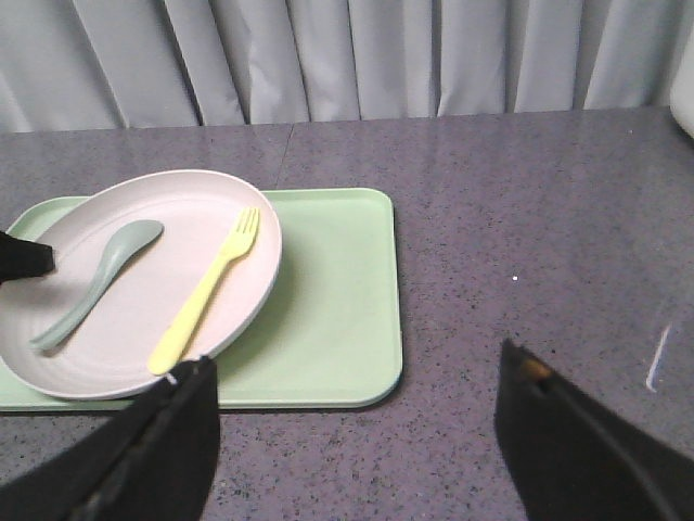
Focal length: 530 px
**Give the depth of the tray at [337, 305] relative to the camera. Use a full sentence.**
The distance between the lens and the tray at [337, 305] is 427 millimetres.

**Compute the lateral displacement of the pale-yellow fork at [207, 294] from the center of the fingertips. Use a full sentence.**
To be in line with the pale-yellow fork at [207, 294], the fingertips should slide 117 millimetres to the left.

**what sideways move puts the gripper in line with the tray at [337, 305]? Use a full sentence.**
The left/right gap between the gripper fingers and the tray at [337, 305] measures 10 millimetres to the left.

**What advance is still needed to bring the fingertips level with the pale-yellow fork at [207, 294]? Use a full sentence.**
Projected onto the approach axis, the distance from the fingertips to the pale-yellow fork at [207, 294] comes to 301 millimetres.

